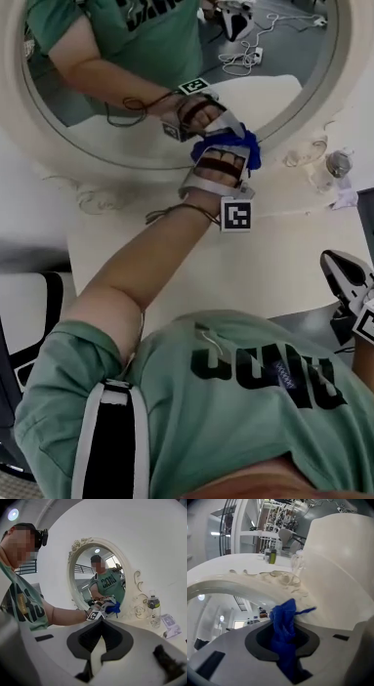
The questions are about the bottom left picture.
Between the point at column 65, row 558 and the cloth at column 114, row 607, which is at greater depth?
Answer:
The point at column 65, row 558.
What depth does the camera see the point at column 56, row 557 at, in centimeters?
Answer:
About 56.1 centimeters.
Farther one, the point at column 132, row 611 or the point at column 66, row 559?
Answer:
The point at column 66, row 559.
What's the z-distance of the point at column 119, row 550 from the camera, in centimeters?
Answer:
About 24.0 centimeters.
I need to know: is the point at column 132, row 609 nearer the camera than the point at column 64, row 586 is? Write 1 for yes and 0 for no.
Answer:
1
